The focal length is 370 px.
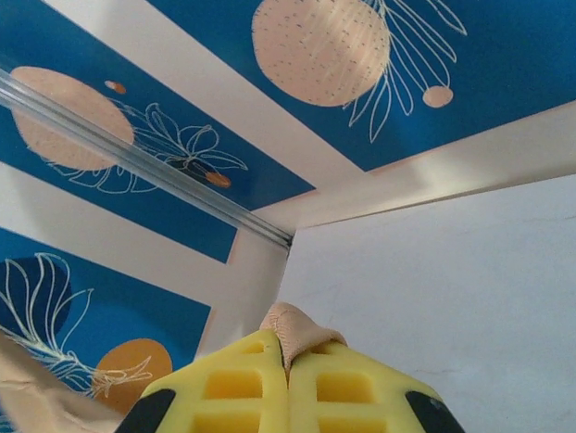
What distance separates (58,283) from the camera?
676 mm

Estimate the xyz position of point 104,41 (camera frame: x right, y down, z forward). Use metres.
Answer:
(-0.264, -0.251, 0.517)

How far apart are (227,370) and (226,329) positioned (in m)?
0.842

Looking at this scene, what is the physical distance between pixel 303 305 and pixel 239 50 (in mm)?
541

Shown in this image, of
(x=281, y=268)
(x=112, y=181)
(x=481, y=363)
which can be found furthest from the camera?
(x=281, y=268)

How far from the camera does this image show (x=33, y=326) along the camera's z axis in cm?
64.0

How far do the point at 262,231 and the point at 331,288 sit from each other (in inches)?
10.98

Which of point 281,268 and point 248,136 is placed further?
point 281,268

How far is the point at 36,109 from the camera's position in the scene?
685 millimetres

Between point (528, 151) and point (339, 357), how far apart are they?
538 mm

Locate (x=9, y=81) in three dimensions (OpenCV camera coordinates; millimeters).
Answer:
(-510, -248, 657)

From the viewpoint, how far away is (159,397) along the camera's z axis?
0.061m

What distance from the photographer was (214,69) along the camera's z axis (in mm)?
511

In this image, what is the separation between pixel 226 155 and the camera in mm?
710

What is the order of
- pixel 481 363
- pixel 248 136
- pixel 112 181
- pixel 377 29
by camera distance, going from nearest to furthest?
pixel 377 29 < pixel 481 363 < pixel 248 136 < pixel 112 181

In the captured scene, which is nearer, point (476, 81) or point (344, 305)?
point (476, 81)

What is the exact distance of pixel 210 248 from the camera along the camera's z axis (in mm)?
880

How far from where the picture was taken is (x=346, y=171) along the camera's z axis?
655 mm

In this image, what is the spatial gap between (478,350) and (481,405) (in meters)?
0.067

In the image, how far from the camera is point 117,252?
74.8 cm

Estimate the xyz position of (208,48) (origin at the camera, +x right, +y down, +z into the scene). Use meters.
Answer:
(-0.105, -0.221, 0.479)

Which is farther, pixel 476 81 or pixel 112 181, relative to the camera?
pixel 112 181

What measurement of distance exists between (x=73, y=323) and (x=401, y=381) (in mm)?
765
